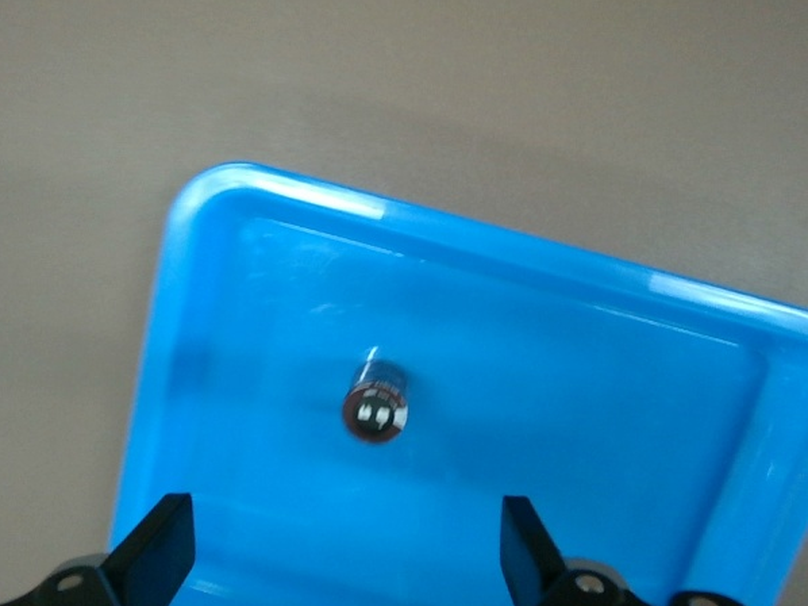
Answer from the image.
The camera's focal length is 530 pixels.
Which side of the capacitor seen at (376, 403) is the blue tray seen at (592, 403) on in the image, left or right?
right
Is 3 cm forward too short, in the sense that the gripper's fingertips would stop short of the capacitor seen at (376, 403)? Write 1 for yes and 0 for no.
1
